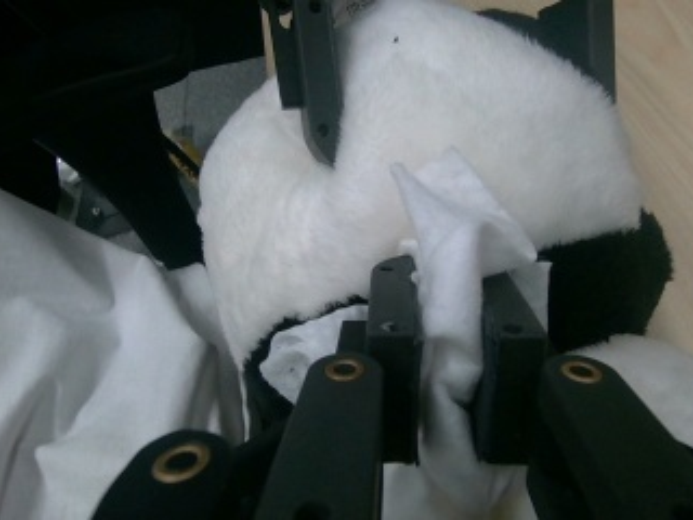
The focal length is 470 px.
Prompt: Camera distance of the spot at (302, 31)? I need it in inches. Number only.
Response: 4.4

Prompt: Camera distance of the spot at (315, 150)? I need it in inches. Number only.
Response: 5.0

Prompt: Camera distance of the spot at (566, 141)? I need it in inches. Number only.
Response: 4.7

Prompt: Camera distance of the spot at (384, 100)? I need it in inches. Number only.
Response: 5.0

Prompt: Camera distance of the spot at (665, 152)? I need it in inches. Number only.
Response: 9.0

Prompt: Camera distance of the spot at (535, 406)? I need it in inches. Number only.
Response: 2.8

Prompt: What distance separates the spot at (141, 367) from the camera? I need it in inches. Number only.
Response: 11.9

Prompt: Compute the norm of the vector from the spot at (384, 100) to the spot at (566, 141). I need it in inches. Number only.
Response: 1.9

